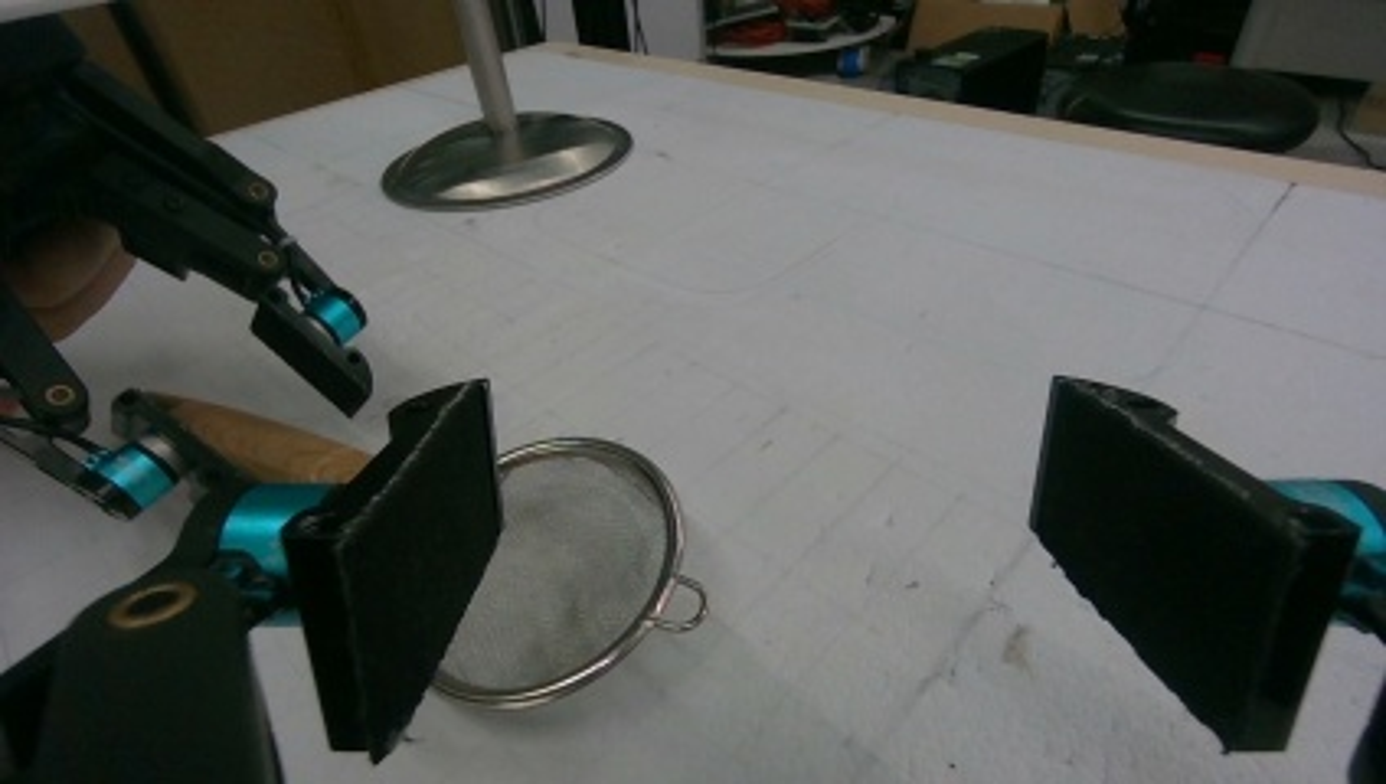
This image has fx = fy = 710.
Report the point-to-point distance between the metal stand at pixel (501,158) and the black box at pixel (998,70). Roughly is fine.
~1558 mm
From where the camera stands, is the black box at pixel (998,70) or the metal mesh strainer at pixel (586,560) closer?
the metal mesh strainer
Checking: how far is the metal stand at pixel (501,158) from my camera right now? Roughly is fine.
~403 mm
